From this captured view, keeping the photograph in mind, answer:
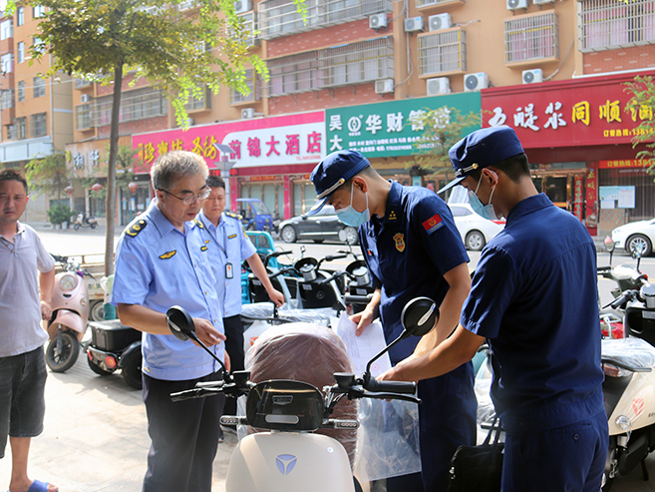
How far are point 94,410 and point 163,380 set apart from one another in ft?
8.56

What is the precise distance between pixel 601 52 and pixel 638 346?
1907 centimetres

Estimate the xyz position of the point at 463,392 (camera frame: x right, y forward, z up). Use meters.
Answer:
(0.60, 2.64, -0.65)

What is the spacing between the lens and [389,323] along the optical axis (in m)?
2.92

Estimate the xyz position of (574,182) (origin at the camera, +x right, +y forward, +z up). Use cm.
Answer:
(834, 2017, 215)

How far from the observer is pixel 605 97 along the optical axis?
18579 millimetres

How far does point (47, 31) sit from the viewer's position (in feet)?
20.0

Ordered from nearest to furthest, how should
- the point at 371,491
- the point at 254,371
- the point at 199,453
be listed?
1. the point at 254,371
2. the point at 199,453
3. the point at 371,491

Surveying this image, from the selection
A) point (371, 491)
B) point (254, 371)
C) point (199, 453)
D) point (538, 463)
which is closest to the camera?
point (538, 463)

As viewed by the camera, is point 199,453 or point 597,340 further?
point 199,453

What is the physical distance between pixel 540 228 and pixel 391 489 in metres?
1.57

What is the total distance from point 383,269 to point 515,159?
1042mm

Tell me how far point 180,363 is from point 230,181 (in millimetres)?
27483

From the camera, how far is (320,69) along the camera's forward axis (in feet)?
85.8

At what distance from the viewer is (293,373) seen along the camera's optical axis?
2173 millimetres

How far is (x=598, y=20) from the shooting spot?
767 inches

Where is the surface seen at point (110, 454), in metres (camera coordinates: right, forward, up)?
(-1.46, 3.99, -1.40)

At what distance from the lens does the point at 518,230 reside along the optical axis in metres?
1.91

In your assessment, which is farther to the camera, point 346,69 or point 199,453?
point 346,69

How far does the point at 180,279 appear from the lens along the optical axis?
2672 millimetres

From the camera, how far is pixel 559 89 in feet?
63.0

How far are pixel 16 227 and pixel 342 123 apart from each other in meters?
21.6

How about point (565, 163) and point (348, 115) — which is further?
point (348, 115)
